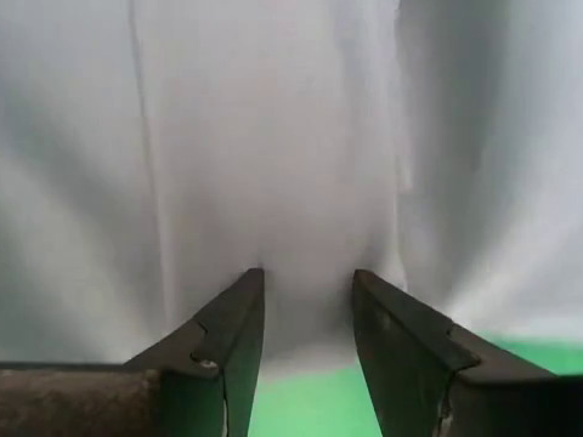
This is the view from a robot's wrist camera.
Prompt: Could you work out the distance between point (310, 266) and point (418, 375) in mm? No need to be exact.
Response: 55mm

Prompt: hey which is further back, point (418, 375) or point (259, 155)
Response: point (259, 155)

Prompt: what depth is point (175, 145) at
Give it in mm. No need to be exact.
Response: 115mm

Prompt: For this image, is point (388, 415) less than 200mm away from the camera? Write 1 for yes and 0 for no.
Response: 1

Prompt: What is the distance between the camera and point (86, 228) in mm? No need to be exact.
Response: 117mm

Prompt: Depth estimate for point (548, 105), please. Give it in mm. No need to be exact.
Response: 112mm

